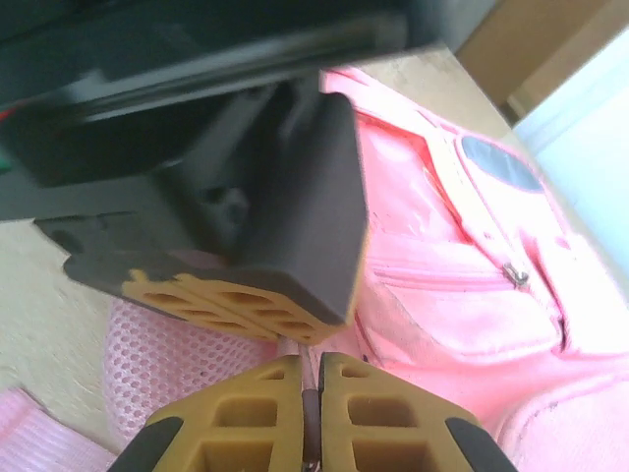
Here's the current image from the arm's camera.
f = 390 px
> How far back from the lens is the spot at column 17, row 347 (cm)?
It's roughly 15.4 centimeters from the lens.
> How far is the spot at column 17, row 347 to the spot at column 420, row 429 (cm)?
16.7 centimeters
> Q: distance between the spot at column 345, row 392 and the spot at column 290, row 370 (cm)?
Somewhere around 1.5 centimeters.
